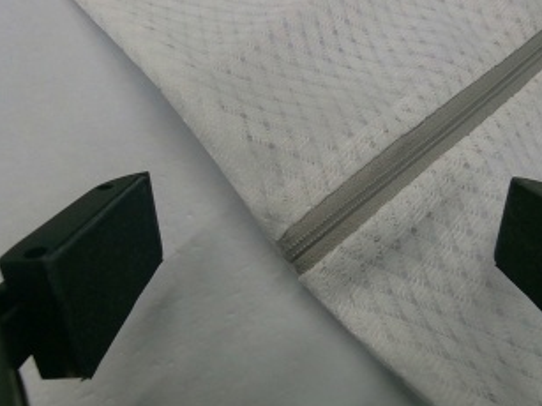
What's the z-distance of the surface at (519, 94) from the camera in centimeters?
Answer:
approximately 13.0cm
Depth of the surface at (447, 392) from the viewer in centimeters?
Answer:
approximately 9.8cm
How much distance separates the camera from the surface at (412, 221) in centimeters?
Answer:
approximately 11.4cm
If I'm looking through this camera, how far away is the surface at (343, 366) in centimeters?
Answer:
approximately 10.3cm
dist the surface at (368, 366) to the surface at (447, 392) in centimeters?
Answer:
approximately 2.2cm
